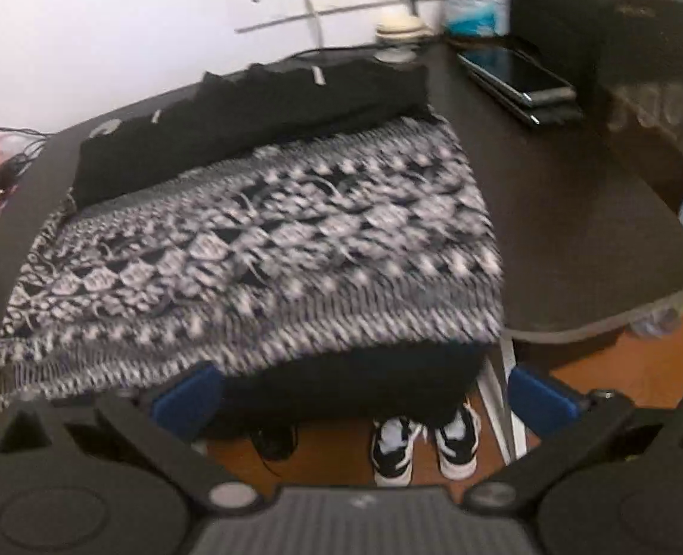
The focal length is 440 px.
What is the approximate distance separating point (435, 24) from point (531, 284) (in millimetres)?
526

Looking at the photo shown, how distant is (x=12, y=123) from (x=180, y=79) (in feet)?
1.205

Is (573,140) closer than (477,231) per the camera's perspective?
No

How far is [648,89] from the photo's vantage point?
0.434m

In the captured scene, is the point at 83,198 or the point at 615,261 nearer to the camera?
the point at 615,261

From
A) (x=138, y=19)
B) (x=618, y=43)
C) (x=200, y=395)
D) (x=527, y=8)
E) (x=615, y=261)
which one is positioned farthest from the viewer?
(x=138, y=19)

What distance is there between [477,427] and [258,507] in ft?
3.008

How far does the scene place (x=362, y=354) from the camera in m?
0.265

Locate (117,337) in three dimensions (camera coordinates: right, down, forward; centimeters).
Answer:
(-16.4, 4.5, 29.1)

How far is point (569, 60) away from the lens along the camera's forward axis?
0.432 metres

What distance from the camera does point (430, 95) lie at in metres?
0.462

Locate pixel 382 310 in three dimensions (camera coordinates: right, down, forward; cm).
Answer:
(2.5, 2.0, 27.1)

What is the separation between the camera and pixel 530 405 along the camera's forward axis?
101mm

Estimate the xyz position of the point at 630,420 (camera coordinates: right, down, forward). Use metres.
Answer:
(0.057, 0.029, 0.071)

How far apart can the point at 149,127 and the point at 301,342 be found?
1.323ft

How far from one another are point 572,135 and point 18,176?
0.841m

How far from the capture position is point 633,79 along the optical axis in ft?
1.363

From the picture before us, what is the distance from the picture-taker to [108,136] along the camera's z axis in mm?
519

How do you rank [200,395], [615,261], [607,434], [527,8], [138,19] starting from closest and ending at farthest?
[607,434] < [200,395] < [615,261] < [527,8] < [138,19]

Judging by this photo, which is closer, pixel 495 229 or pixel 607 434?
pixel 607 434

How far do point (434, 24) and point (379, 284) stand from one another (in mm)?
534

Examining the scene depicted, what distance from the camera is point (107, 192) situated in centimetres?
44.0

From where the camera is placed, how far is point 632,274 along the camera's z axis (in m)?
0.266
